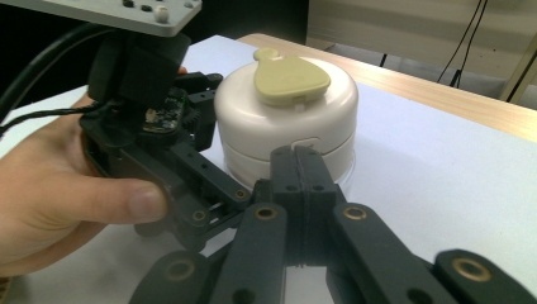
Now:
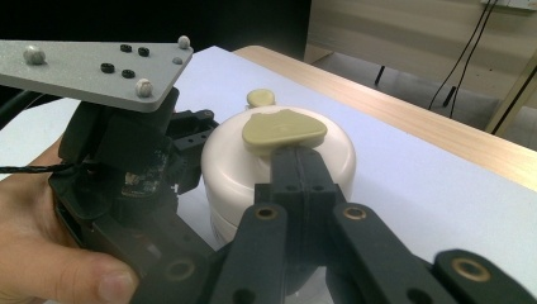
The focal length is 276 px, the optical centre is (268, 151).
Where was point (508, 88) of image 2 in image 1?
[513, 67]
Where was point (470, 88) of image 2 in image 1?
[474, 70]
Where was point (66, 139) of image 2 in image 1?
[94, 75]
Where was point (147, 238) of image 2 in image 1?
[169, 168]
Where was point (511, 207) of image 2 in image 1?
[513, 158]
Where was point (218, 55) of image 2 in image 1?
[222, 42]
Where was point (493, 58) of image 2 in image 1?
[496, 38]
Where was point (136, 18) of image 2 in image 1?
hidden
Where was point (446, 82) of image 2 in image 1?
[449, 66]
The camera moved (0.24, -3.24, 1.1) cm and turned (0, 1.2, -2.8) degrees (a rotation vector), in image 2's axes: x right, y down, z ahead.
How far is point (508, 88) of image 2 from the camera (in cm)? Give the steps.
Match in image 1: (513, 67)
Lens distortion: small
With the camera's turn undone = (513, 67) rotated by (0, -1.2, 2.8) degrees = (507, 80)
Parallax in y = 80 - 88 = -8 px, too small to triangulate
Depth by eye: about 111.0 cm
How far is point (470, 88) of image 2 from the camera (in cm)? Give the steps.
Match in image 1: (474, 70)
Lens distortion: small
With the camera's turn undone = (474, 70) rotated by (0, -1.2, 2.8) degrees = (469, 81)
Parallax in y = 81 - 88 = -7 px, too small to triangulate
Depth by eye: about 120.3 cm
